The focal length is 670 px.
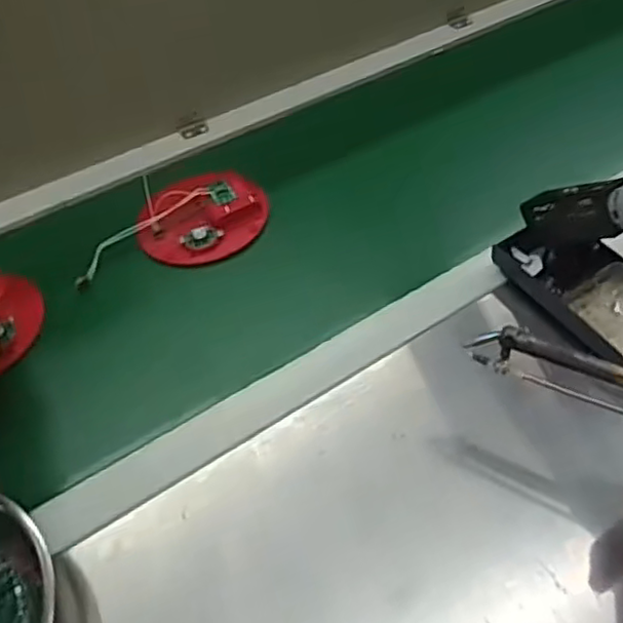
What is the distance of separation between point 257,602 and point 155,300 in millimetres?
289

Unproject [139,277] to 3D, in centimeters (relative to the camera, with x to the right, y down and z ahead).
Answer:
(-15.4, -3.2, 62.2)

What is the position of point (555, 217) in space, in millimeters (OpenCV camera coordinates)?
(195, -75, 511)

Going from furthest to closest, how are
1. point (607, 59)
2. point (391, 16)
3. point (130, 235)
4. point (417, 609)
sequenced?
point (391, 16) > point (607, 59) > point (130, 235) > point (417, 609)

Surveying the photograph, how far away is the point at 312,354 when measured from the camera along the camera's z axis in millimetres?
535

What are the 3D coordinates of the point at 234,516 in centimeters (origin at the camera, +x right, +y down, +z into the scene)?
(-4.9, 13.2, 45.9)

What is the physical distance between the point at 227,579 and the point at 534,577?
18.5 centimetres

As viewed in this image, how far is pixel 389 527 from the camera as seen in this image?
0.436 meters

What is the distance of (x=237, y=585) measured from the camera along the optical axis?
1.404ft

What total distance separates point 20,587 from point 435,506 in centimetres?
25.8

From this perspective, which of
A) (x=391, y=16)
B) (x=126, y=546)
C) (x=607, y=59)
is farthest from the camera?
(x=391, y=16)

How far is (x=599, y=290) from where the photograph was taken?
1.722 ft

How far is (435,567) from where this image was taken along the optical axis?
41.9cm

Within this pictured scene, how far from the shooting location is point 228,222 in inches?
24.72

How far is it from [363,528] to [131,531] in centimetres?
15.1

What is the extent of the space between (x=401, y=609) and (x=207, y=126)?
1.774ft

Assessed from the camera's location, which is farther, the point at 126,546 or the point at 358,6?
the point at 358,6

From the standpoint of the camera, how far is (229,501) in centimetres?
46.8

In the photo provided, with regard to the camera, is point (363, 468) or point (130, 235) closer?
point (363, 468)

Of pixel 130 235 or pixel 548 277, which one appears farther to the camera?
pixel 130 235

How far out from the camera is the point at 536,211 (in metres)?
0.516

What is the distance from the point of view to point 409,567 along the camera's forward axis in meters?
0.421

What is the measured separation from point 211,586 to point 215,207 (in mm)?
332
